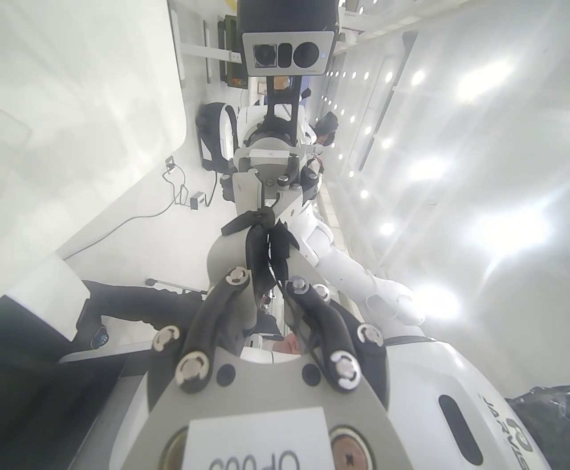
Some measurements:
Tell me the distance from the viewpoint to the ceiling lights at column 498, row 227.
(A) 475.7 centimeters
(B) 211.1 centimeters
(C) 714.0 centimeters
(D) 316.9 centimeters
(D)
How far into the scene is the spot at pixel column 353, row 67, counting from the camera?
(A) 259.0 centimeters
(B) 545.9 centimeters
(B)
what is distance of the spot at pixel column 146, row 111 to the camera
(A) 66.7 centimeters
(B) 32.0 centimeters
(B)
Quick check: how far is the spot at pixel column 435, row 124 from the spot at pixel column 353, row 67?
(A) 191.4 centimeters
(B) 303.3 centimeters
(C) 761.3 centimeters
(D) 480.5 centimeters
(B)
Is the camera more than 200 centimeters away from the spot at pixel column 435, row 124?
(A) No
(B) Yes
(B)
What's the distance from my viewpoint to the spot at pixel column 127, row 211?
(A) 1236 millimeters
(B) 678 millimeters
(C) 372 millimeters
(A)
